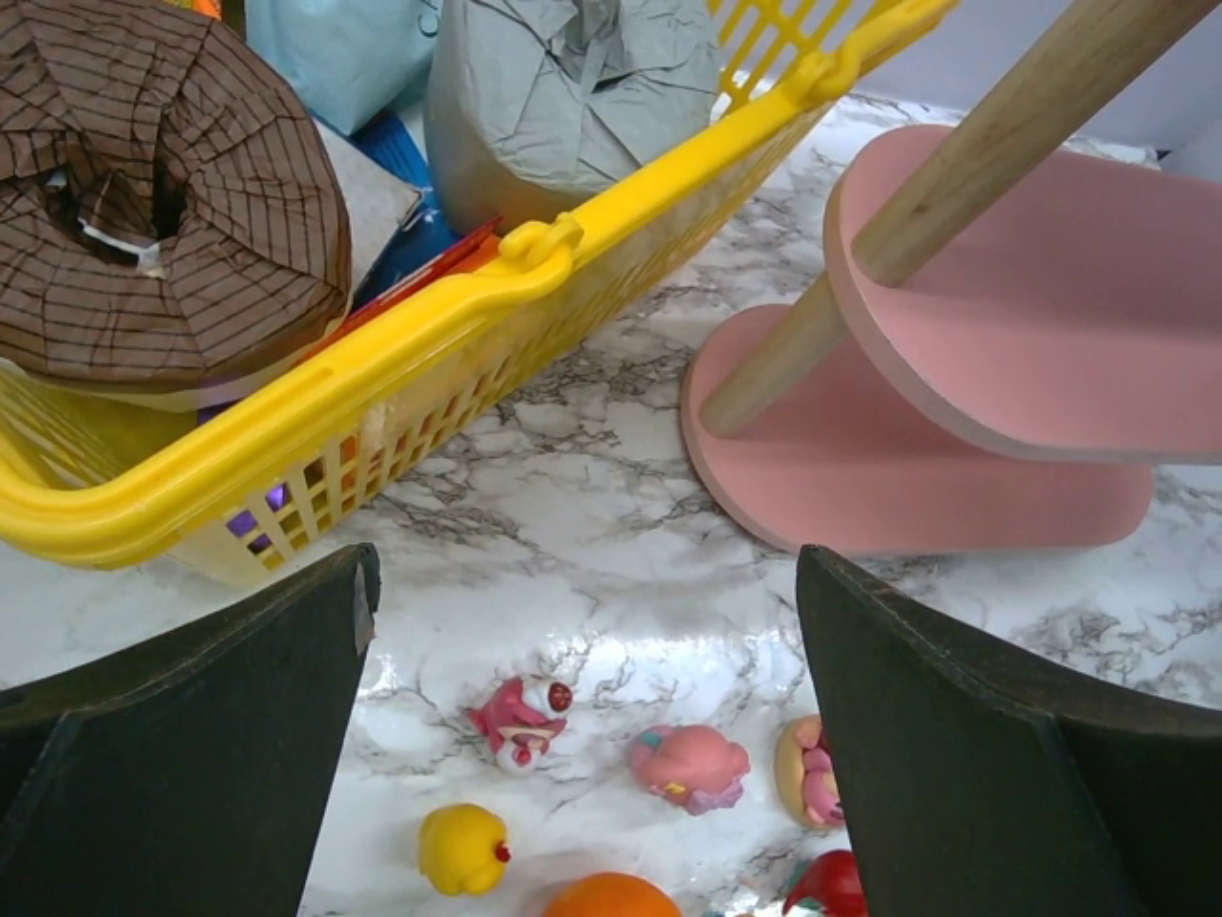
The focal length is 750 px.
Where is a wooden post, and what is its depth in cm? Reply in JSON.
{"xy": [1096, 48], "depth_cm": 21.9}
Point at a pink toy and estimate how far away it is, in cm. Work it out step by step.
Position in the image: (684, 765)
Edge pixels: (639, 737), (741, 793)
Size in pixels = sqrt((741 - 639)**2 + (793 - 737)**2) = 116 px
Actual size ~ 5.8 cm
Distance from the camera = focal length * actual size / size in pixels = 750 * 5.8 / 116 = 37.5 cm
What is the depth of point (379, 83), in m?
0.336
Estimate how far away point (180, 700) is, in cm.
8.3
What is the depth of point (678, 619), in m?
0.448
